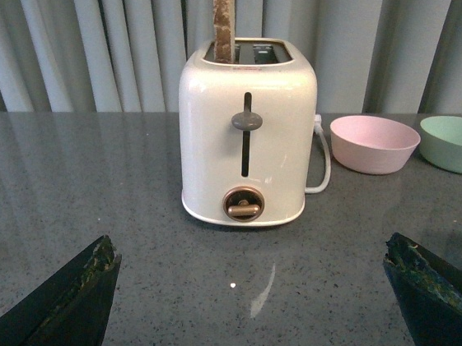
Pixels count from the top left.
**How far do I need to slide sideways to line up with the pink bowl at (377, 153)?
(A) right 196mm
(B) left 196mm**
(A)

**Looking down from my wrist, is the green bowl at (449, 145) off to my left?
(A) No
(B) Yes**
(A)

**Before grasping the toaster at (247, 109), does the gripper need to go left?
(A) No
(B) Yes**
(A)

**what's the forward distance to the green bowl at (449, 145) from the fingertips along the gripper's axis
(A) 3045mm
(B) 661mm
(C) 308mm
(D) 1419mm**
(C)

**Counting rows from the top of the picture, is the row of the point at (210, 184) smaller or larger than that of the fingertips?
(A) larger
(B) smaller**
(B)

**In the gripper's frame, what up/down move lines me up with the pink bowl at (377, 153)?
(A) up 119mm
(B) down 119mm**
(B)

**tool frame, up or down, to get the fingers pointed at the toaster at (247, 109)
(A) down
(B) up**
(A)

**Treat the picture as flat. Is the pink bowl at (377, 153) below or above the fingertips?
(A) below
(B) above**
(B)

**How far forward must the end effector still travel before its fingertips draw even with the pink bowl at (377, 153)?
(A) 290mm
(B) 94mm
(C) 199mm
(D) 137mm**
(A)

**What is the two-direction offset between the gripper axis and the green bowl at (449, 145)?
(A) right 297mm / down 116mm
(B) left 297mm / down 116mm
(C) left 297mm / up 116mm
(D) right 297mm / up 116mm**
(A)

